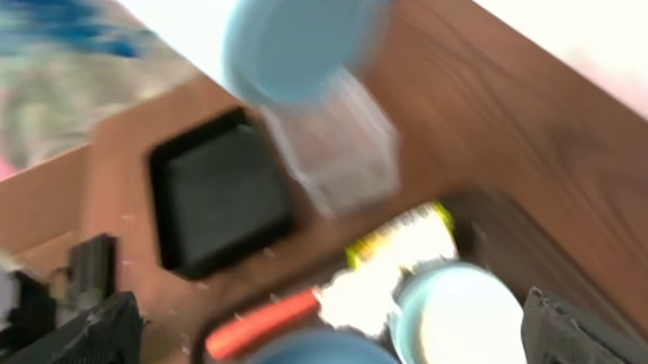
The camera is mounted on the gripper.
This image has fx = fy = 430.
point (54, 43) depth (meters) = 0.804
camera-to-point (427, 241) distance (meters) = 0.469
greater camera distance (point (25, 244), point (596, 250)) = point (25, 244)
point (168, 65) vs point (337, 212) nearer camera = point (337, 212)
point (121, 311) distance to camera (meters) = 0.085
measured distance point (596, 250) to point (427, 241) (meters) = 0.179
dist point (168, 65) to point (121, 311) (meters) = 0.903
